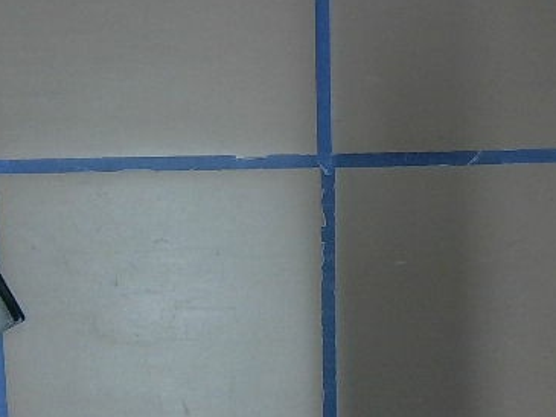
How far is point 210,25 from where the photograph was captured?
18.94 inches

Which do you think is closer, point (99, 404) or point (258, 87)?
point (258, 87)

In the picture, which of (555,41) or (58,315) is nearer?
(555,41)

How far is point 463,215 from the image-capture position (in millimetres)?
497

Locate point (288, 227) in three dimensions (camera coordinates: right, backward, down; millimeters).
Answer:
(8, -501, 14)

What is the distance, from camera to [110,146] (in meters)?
0.495

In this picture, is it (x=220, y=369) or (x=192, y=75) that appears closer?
(x=192, y=75)

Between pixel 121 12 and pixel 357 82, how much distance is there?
0.550ft

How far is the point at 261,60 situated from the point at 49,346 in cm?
25.7

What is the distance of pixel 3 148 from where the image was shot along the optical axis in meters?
0.496

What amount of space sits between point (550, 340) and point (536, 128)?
0.154 m

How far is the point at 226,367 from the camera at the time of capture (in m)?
0.517

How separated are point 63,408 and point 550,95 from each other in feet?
1.361

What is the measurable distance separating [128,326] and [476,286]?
9.91 inches

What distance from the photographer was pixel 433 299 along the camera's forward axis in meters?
0.507

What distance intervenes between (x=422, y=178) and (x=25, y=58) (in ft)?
0.941

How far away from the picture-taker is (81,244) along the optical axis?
0.505m

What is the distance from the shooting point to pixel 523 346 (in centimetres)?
51.1

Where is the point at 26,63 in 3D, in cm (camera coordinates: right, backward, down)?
(-17.2, -48.7, -10.0)

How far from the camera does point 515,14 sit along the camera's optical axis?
1.562ft

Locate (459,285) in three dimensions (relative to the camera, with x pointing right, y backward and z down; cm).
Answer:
(13.0, -50.5, 5.5)
